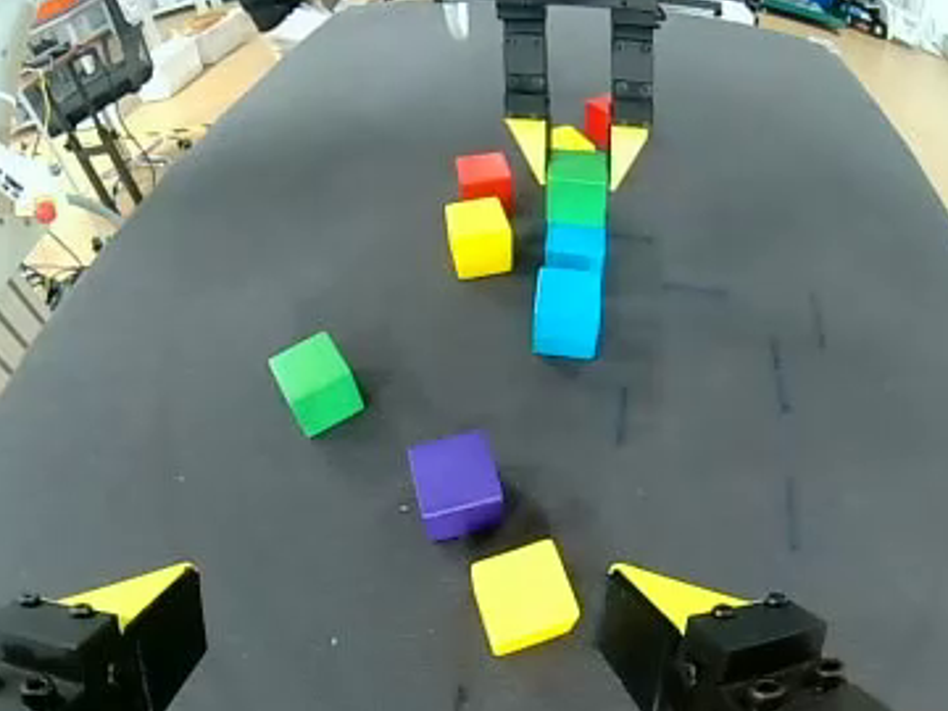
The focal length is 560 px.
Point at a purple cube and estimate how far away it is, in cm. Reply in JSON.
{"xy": [454, 480], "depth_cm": 20.0}
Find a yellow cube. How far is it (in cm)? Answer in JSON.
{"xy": [522, 593], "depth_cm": 17.2}
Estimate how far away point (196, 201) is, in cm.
39.6
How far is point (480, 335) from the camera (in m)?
0.277
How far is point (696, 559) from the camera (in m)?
0.196
